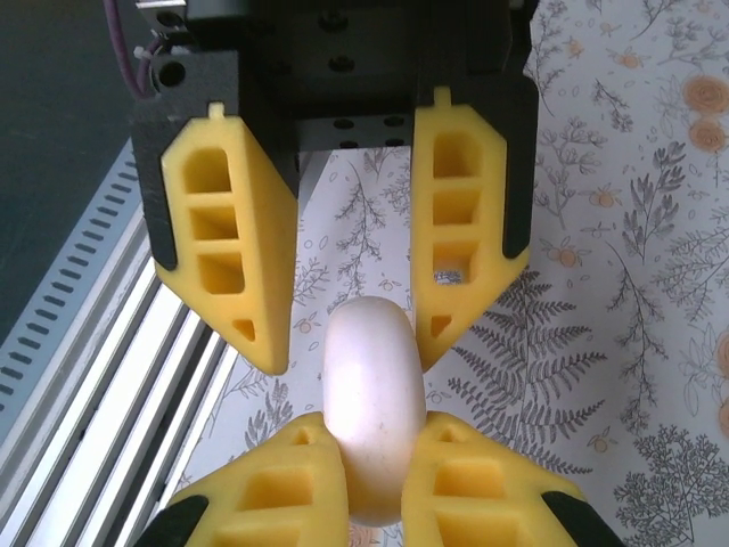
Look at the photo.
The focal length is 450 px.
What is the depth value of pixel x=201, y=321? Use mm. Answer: About 315 millimeters.
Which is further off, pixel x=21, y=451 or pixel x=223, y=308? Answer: Probably pixel x=21, y=451.
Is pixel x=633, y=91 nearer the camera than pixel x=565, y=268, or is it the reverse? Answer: Pixel x=565, y=268 is nearer.
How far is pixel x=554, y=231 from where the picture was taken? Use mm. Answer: About 325 millimeters from the camera.
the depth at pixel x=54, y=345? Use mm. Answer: 311 millimeters from the camera.
